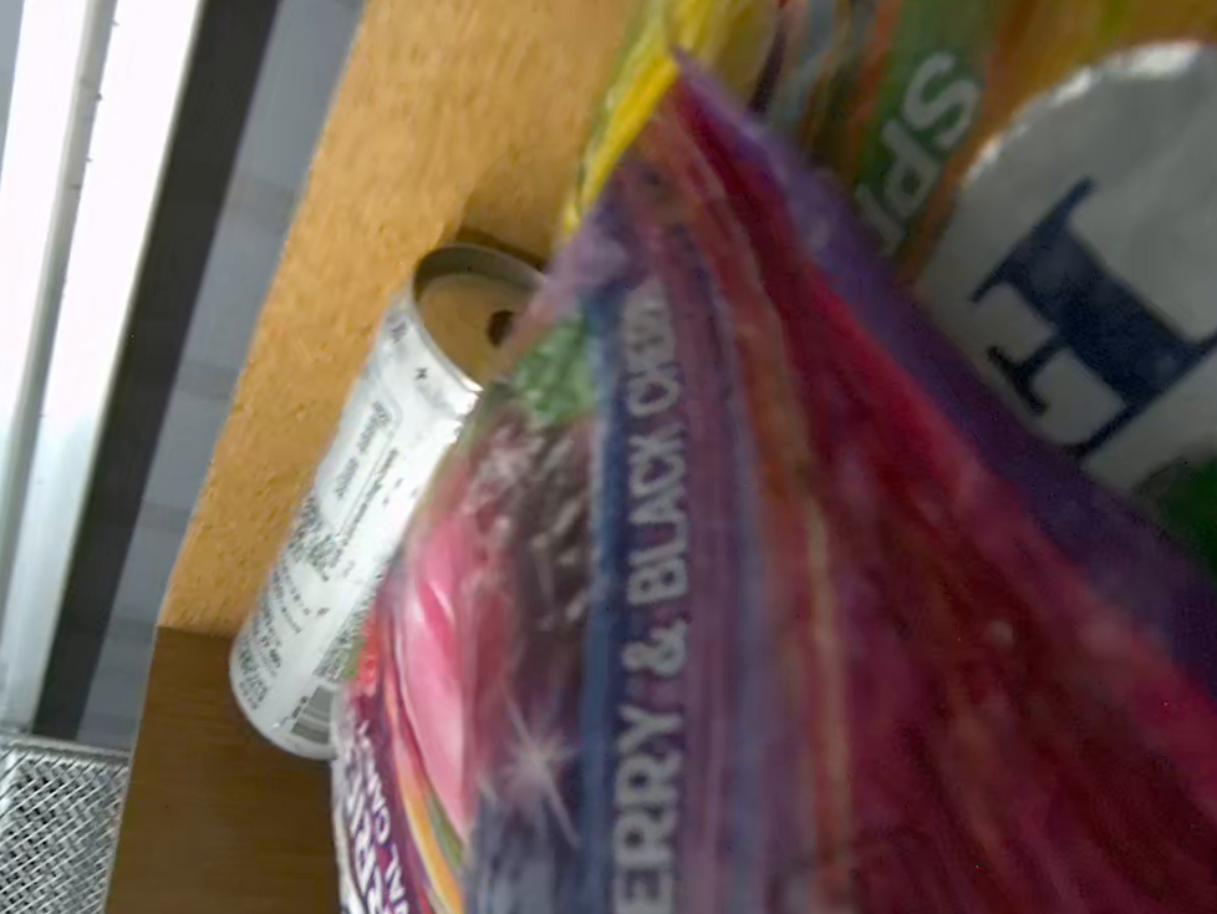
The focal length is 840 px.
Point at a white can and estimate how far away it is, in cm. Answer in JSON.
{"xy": [462, 298], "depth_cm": 17.6}
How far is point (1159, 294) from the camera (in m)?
0.071
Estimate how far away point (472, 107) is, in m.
0.178
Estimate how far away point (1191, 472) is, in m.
0.071
